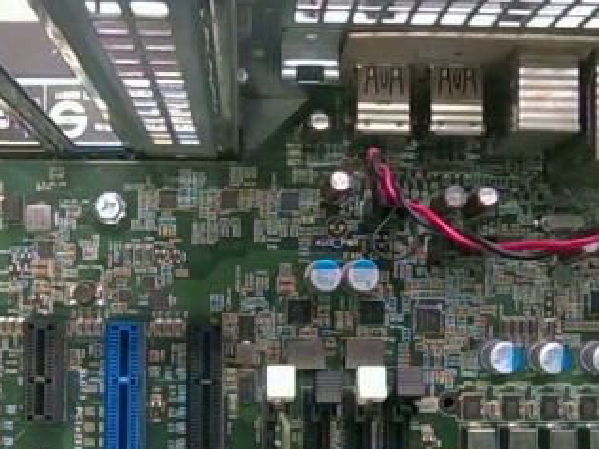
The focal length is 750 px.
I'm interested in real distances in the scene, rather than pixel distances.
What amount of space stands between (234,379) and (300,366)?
18 millimetres

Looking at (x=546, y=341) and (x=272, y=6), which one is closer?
(x=272, y=6)

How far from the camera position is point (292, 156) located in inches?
7.88

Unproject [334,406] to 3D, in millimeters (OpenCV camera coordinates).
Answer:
(8, 43, 176)

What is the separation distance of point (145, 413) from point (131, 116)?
7.7cm

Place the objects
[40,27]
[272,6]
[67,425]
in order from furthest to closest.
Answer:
[67,425]
[272,6]
[40,27]

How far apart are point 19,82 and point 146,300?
0.232 feet

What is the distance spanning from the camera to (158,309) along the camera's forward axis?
192mm

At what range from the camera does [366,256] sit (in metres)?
0.20

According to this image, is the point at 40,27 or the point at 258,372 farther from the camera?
the point at 258,372

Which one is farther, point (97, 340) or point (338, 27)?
point (97, 340)

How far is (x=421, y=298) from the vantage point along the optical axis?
0.648 feet

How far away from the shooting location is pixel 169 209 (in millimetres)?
196

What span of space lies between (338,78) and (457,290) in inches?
2.51

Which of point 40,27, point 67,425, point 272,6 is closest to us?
point 40,27

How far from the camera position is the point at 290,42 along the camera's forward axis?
17.2 cm

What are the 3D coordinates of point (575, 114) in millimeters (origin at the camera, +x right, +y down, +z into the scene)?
(63, -25, 178)

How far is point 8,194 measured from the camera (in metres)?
0.19

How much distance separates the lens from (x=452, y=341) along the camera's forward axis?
0.644 ft

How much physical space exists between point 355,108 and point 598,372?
91 millimetres

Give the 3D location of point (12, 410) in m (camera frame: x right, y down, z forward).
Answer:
(-0.075, 0.048, 0.186)

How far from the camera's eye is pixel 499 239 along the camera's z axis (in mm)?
200

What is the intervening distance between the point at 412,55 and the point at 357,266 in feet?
0.17
